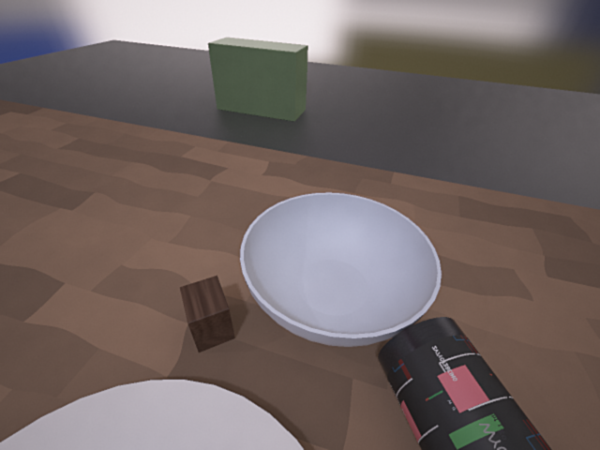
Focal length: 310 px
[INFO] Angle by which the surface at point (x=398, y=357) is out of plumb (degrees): 31
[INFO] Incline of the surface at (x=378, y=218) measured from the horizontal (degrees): 69
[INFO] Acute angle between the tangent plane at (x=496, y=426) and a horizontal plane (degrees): 6
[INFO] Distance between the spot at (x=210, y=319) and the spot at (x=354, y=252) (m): 0.177
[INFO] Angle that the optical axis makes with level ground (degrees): 40
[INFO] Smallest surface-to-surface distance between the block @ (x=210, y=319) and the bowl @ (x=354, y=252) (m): 0.020
